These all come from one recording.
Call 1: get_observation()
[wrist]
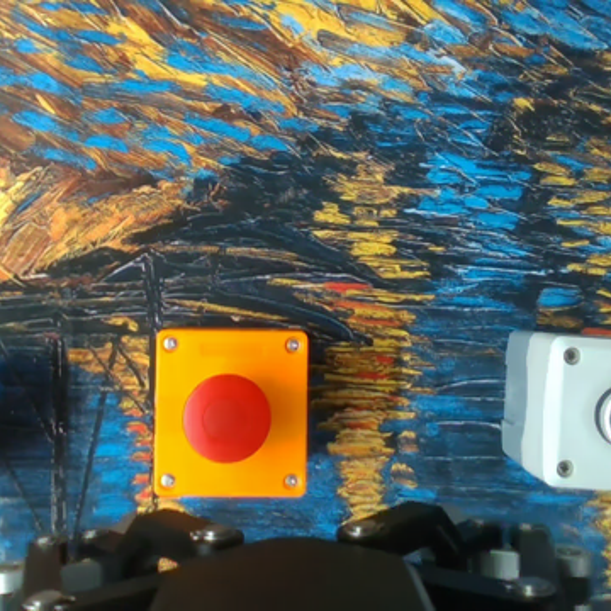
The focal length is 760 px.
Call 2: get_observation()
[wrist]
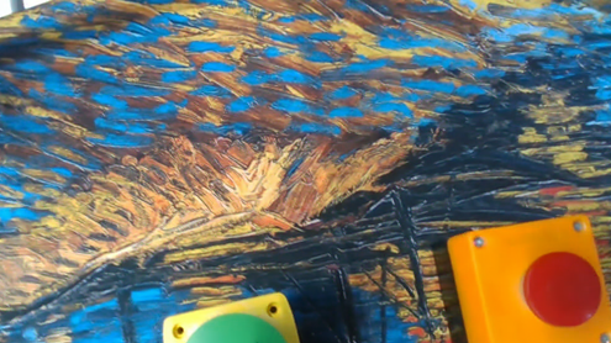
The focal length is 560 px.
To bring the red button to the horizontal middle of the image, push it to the left.
